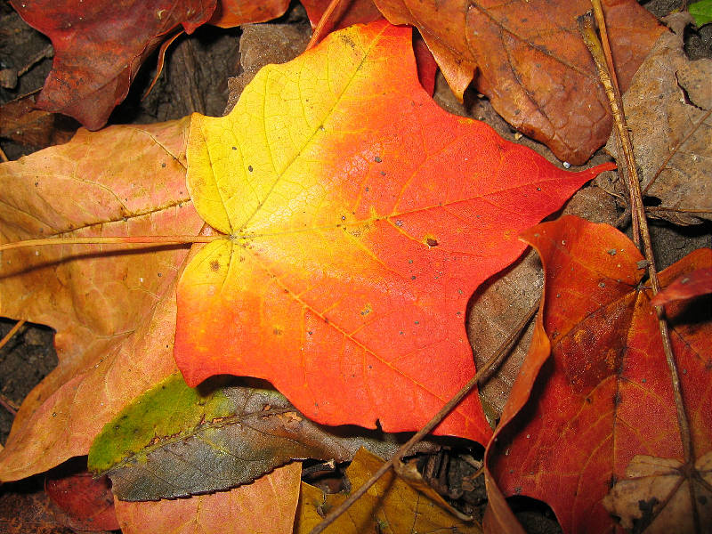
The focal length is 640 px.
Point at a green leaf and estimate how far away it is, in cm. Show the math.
Position in the image: (212, 440)
Edge pixels: (89, 451), (393, 440)
Span in the image = sqrt((393 - 89)^2 + (451 - 440)^2) = 304 px
Real span ≈ 7.0 cm
Distance from the camera = focal length * real span / span in the image = 640 * 7.0 / 304 = 14.7 cm
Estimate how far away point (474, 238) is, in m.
0.128
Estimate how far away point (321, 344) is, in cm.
12.7
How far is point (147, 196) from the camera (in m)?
0.151
